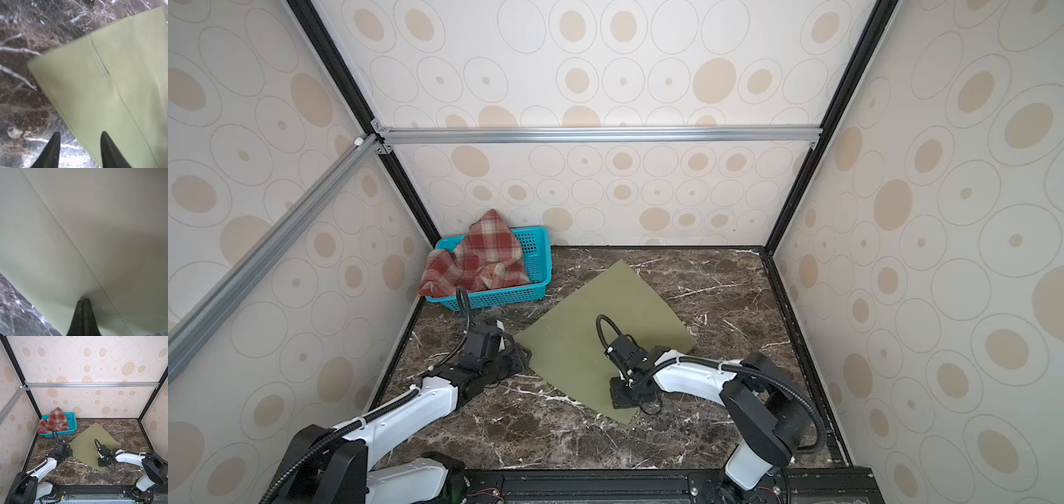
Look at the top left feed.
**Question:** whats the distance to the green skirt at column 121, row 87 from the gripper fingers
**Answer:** About 5.6 inches.

